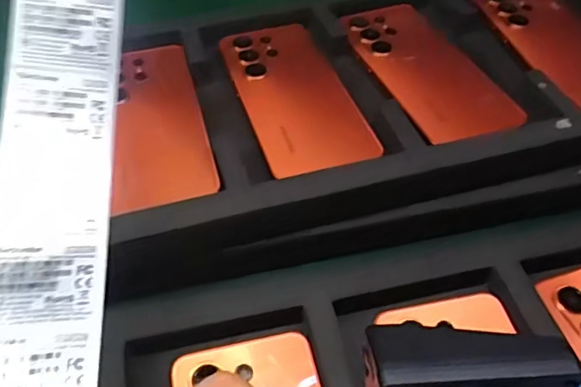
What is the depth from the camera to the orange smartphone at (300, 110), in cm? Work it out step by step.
Opposite edges: (268, 28), (329, 168)
Physical span across the line of sight ≈ 11.4 cm
Span in the image = √((329 − 268)² + (168 − 28)²) = 153 px
Focal length ≈ 550 px
Depth = focal length × physical span / span in the image = 550 × 11.4 / 153 = 41.0 cm
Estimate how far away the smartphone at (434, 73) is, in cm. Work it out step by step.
Opposite edges: (364, 11), (488, 133)
Physical span across the line of sight ≈ 13.5 cm
Span in the image = √((488 − 364)² + (133 − 11)²) = 174 px
Depth = focal length × physical span / span in the image = 550 × 13.5 / 174 = 42.7 cm
